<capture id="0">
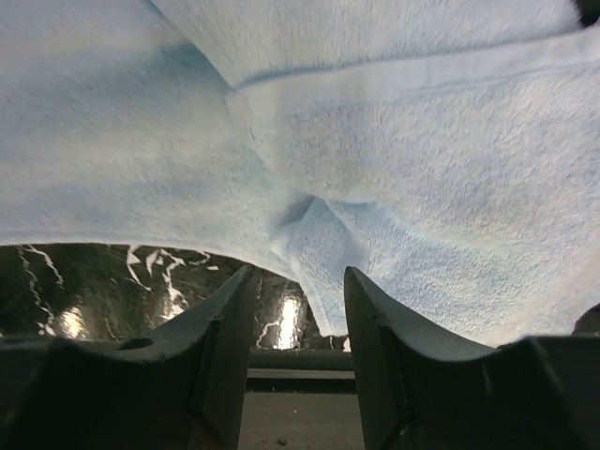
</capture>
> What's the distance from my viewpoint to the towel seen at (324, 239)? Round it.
approximately 0.19 m
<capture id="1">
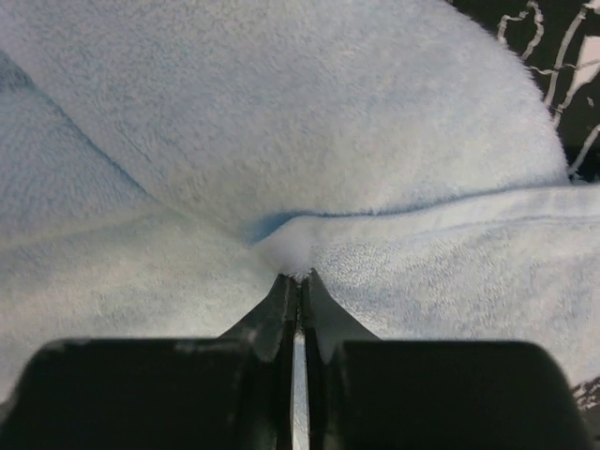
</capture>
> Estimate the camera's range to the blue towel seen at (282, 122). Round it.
approximately 0.11 m
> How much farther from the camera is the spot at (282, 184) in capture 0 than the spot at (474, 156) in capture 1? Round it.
0.06 m
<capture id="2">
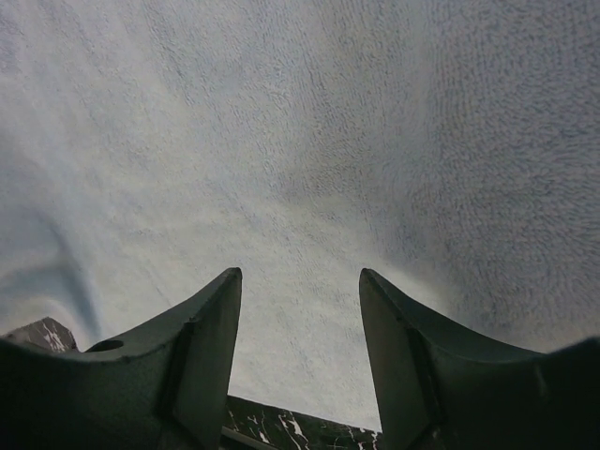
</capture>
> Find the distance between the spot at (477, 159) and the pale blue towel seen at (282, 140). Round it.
approximately 0.08 m
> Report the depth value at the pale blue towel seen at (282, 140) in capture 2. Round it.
approximately 0.17 m
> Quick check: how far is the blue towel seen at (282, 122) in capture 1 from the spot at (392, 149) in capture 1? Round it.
approximately 0.04 m
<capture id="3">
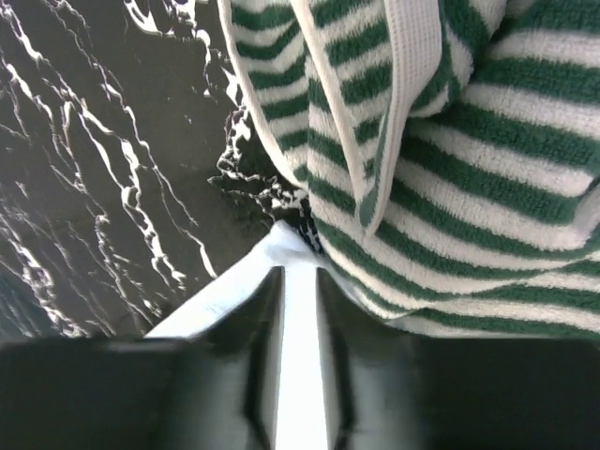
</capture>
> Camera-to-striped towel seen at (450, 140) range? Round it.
approximately 0.12 m
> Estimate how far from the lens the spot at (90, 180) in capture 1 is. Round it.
approximately 0.10 m
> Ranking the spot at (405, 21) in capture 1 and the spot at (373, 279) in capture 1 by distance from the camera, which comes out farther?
the spot at (373, 279) in capture 1
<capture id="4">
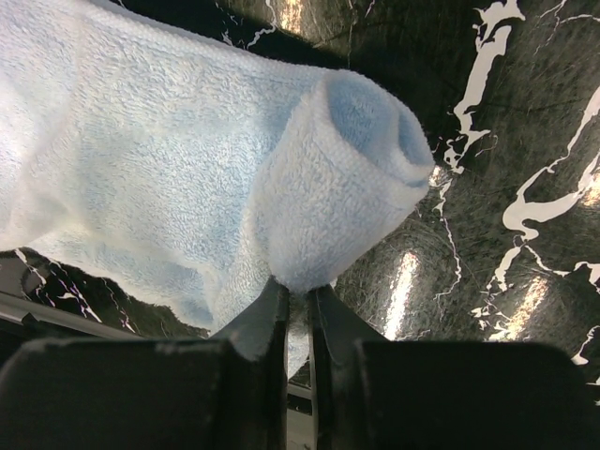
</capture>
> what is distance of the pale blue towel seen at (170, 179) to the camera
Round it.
approximately 0.15 m
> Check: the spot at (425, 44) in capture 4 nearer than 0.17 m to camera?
yes
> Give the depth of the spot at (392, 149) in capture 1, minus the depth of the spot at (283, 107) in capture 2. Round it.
-0.03 m
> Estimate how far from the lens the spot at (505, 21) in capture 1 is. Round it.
approximately 0.13 m
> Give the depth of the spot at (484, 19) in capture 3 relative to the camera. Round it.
approximately 0.11 m
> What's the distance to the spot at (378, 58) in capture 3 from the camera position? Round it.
approximately 0.14 m
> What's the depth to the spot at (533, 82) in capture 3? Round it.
approximately 0.10 m
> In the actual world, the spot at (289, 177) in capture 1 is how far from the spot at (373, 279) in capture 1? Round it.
approximately 0.06 m
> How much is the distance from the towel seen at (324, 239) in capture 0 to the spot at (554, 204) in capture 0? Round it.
approximately 0.11 m
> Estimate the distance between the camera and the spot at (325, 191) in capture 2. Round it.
approximately 0.17 m
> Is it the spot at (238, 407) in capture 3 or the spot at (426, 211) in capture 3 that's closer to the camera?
the spot at (238, 407) in capture 3
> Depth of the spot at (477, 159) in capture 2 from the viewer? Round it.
approximately 0.13 m
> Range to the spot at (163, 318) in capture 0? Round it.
approximately 0.23 m
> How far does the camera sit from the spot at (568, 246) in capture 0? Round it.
approximately 0.17 m
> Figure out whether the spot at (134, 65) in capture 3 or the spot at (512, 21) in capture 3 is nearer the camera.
the spot at (512, 21) in capture 3
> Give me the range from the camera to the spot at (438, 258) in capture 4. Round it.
approximately 0.17 m
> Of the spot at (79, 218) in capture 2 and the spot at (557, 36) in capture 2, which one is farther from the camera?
the spot at (79, 218) in capture 2
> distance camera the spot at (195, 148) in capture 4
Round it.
approximately 0.15 m
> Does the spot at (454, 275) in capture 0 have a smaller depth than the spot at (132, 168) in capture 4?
no
